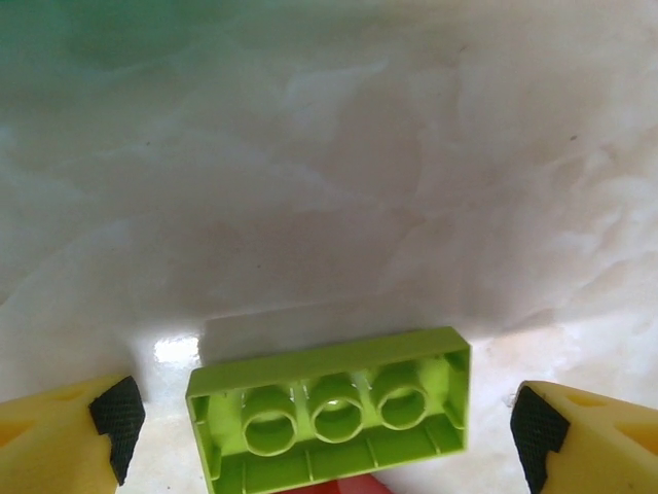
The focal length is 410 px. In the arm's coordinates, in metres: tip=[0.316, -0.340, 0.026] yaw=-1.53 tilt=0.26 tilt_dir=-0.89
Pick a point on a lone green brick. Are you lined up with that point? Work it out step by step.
Lone green brick: pixel (329, 407)
Spot straight below the gripper: (325, 398)
Error right in the image ≈ 0.002 m
Error up in the image ≈ -0.006 m
Image right, in the arm's axes = (cos(yaw), sin(yaw)) = (cos(-1.53), sin(-1.53)) = (0.041, -0.999)
Image up, in the arm's axes = (-sin(yaw), cos(yaw)) = (0.999, 0.041)
Move = error right × image right + error up × image up = 0.002 × (0.041, -0.999) + (-0.006) × (0.999, 0.041) = (-0.006, -0.002) m
New position = tip + move = (0.316, -0.340) + (-0.006, -0.002) = (0.310, -0.342) m
Length of the move = √((-0.006)² + (-0.002)²) = 0.006 m
Lined up (within 0.02 m)? 0.006 < 0.02, so yes
